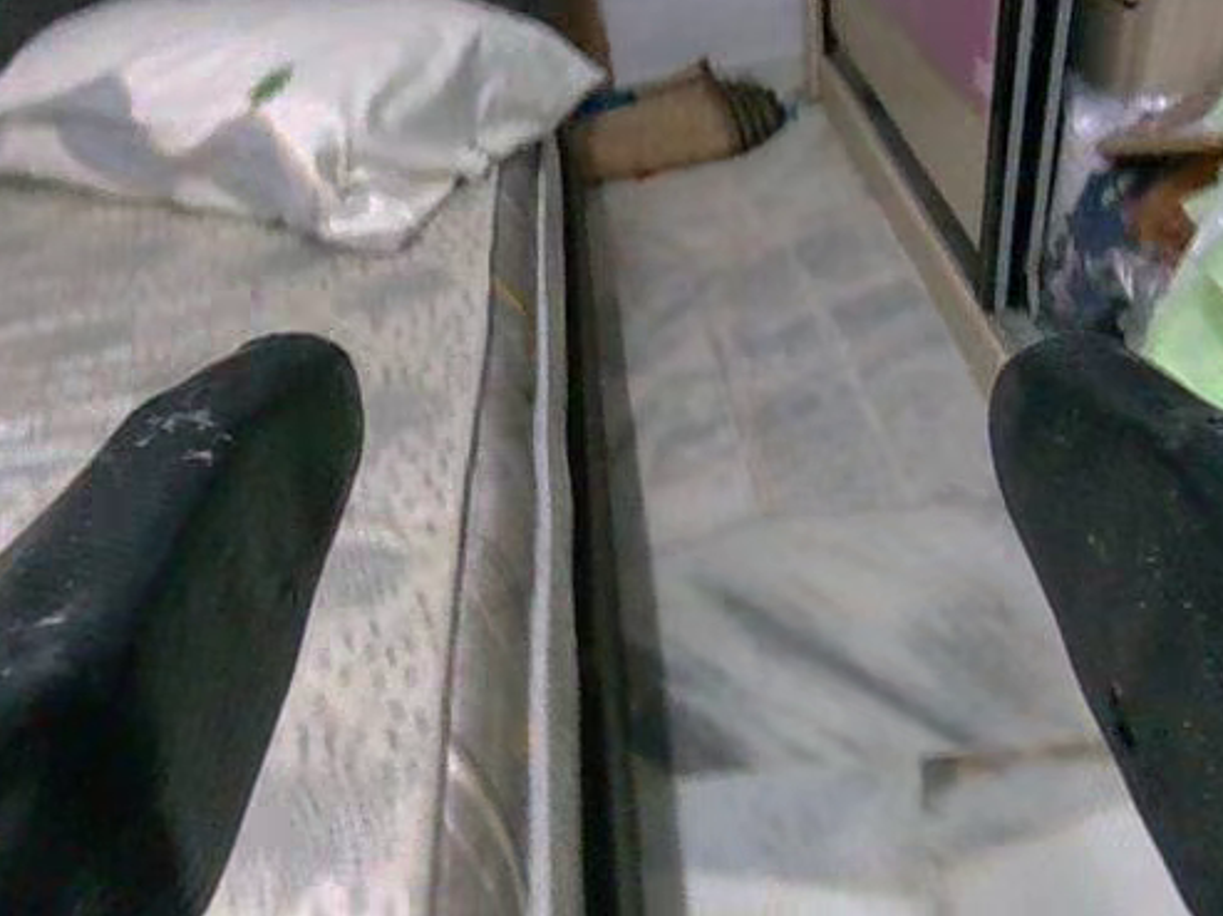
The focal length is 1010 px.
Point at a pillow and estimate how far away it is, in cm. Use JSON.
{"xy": [318, 107], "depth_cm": 84.8}
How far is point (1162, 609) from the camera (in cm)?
7.4
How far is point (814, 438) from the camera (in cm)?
113.7
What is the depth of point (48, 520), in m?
0.07
